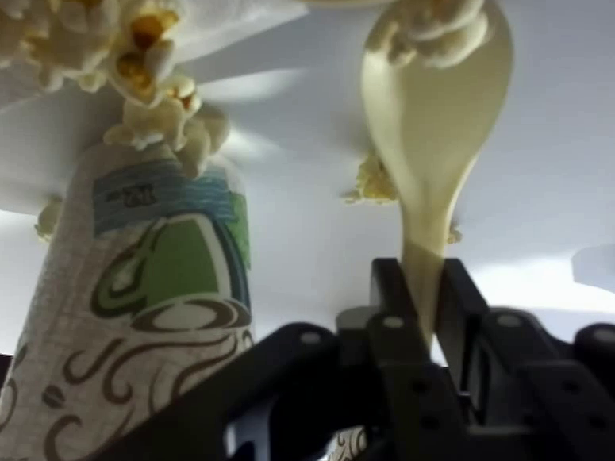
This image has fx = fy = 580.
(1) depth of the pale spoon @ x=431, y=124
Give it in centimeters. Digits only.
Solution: 14.5
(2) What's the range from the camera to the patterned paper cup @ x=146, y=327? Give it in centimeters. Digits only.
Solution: 15.5
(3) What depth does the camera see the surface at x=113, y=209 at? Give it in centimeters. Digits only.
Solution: 17.1
